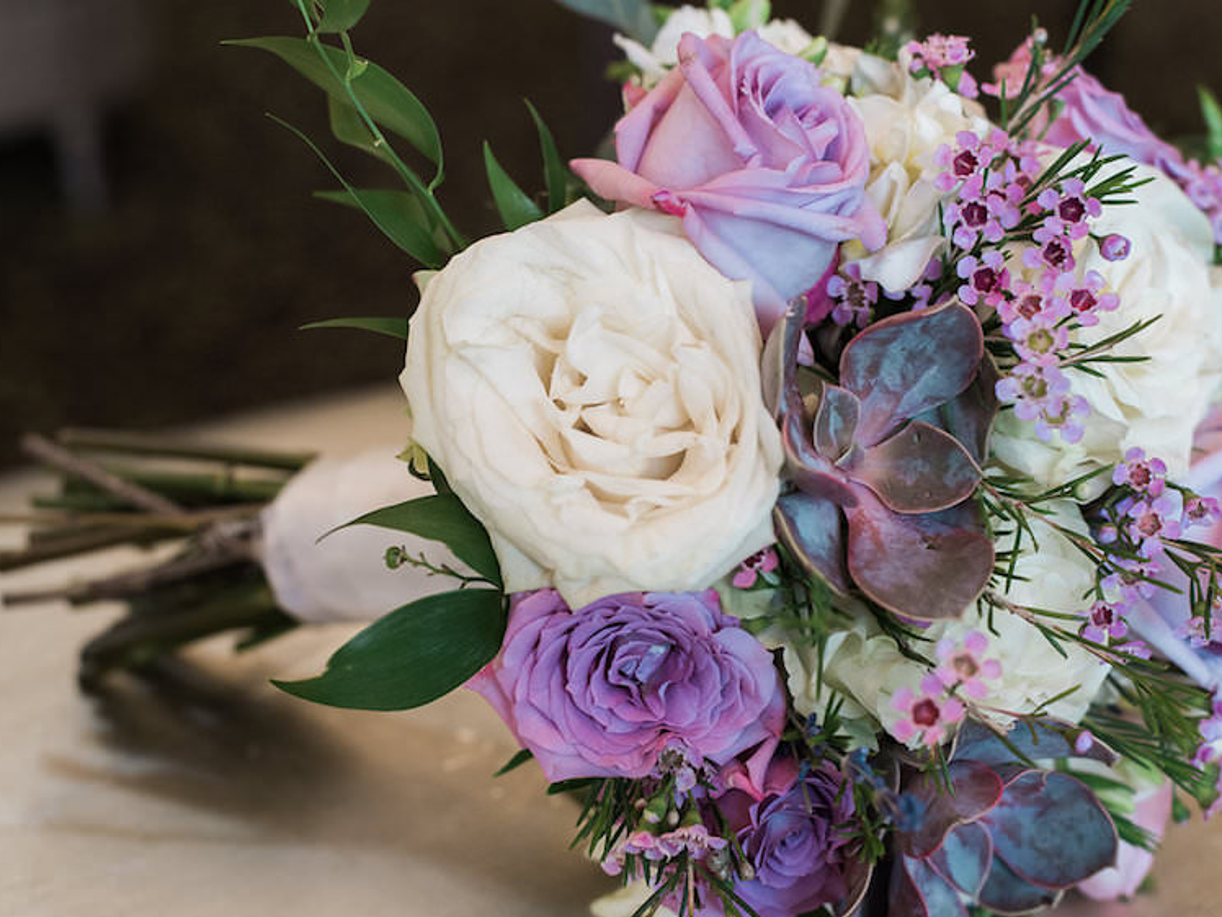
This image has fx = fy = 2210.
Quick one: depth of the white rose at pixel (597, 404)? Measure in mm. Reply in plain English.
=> In this image, the depth of the white rose at pixel (597, 404) is roughly 519 mm.
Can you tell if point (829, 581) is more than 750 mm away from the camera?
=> No.
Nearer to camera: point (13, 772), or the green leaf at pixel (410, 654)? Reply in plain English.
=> For point (13, 772) versus the green leaf at pixel (410, 654), closer to the camera is the green leaf at pixel (410, 654).
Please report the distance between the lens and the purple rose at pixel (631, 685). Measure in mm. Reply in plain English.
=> The purple rose at pixel (631, 685) sits 532 mm from the camera.
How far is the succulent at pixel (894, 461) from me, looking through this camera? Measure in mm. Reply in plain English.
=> The distance between the camera and the succulent at pixel (894, 461) comes out to 530 mm.
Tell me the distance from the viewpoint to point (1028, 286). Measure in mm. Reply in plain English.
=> From the viewpoint of this photo, point (1028, 286) is 532 mm away.
